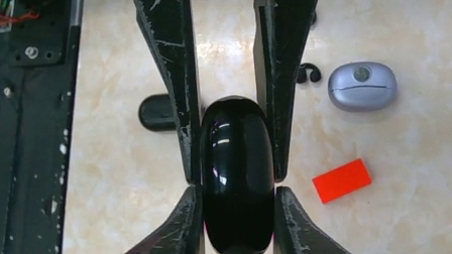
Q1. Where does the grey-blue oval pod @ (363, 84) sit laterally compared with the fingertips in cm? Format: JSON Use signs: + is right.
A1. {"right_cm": 10.5}

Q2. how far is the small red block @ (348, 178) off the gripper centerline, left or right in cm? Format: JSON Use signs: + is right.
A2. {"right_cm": 9.1}

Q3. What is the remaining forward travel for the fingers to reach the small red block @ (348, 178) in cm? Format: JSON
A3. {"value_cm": 15.1}

